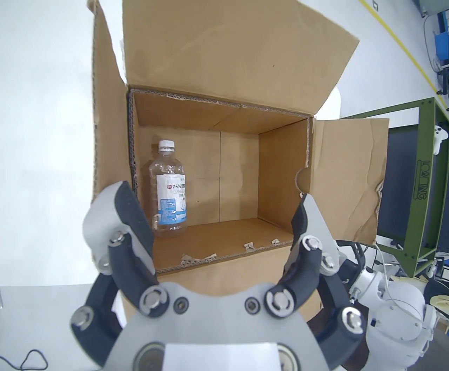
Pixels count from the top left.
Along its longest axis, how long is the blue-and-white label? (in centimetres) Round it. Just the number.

9

